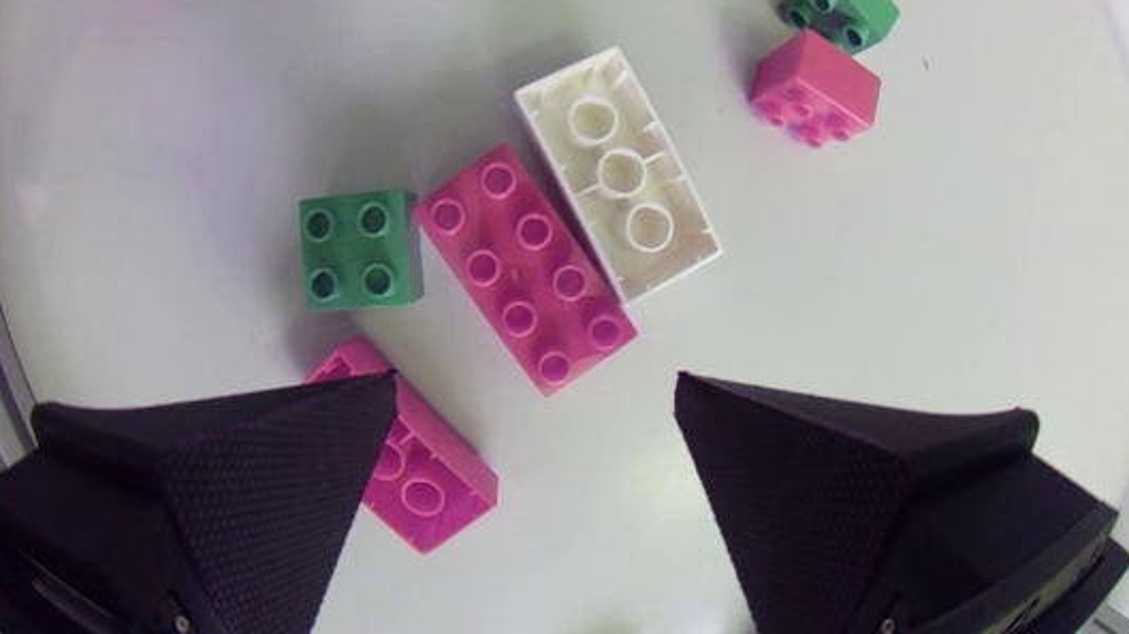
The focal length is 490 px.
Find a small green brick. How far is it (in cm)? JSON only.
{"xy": [359, 238], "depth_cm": 12.5}
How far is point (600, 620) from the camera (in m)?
0.15
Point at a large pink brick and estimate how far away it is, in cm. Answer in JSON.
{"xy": [506, 244], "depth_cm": 12.7}
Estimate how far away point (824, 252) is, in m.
0.15
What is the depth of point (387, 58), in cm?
14.0
